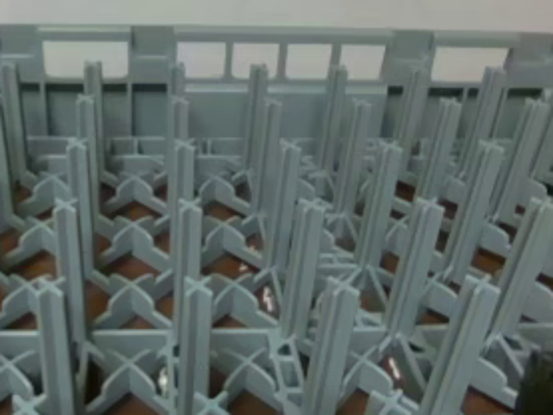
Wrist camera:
Estimate how far from the lens the spot at <72, 38> is.
The camera sees the spot at <72, 38> at a depth of 411 mm.

Which one is deeper in the image, the spot at <366, 246> or the spot at <544, 124>?
Comparing the spot at <544, 124> with the spot at <366, 246>, the object at greater depth is the spot at <544, 124>.

At what distance from the camera does the spot at <24, 206> appear?
The z-distance from the camera to the spot at <24, 206> is 391 mm.

Range to the spot at <482, 256>?
Looking through the camera, the spot at <482, 256> is about 421 mm away.

